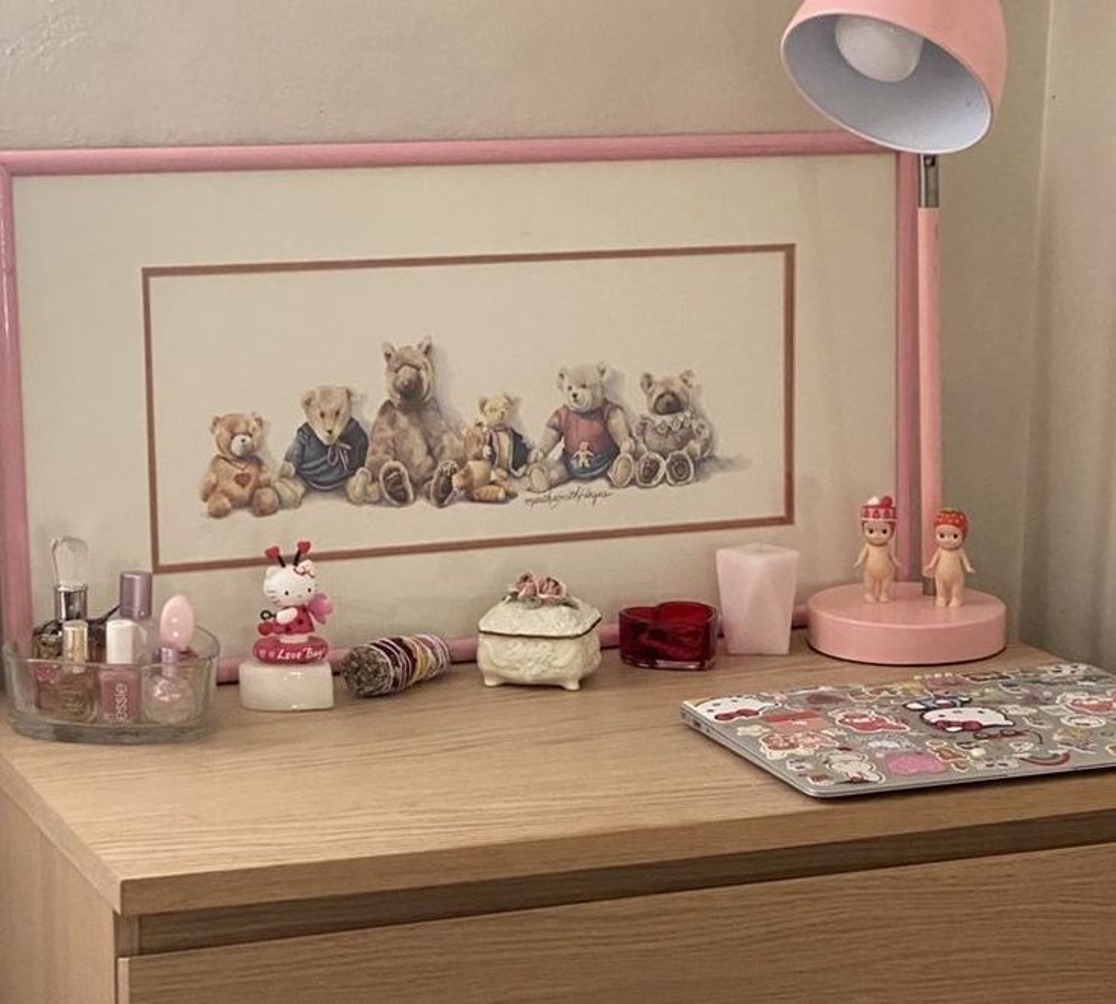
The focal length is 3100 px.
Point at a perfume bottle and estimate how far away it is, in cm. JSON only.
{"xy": [64, 595], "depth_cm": 215.3}
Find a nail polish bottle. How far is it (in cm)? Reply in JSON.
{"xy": [172, 674], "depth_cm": 211.8}
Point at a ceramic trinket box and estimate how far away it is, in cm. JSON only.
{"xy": [539, 637], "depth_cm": 224.1}
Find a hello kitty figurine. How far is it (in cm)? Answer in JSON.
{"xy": [290, 640], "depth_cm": 221.2}
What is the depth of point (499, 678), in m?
2.26
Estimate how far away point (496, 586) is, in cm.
233.4
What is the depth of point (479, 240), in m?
2.30
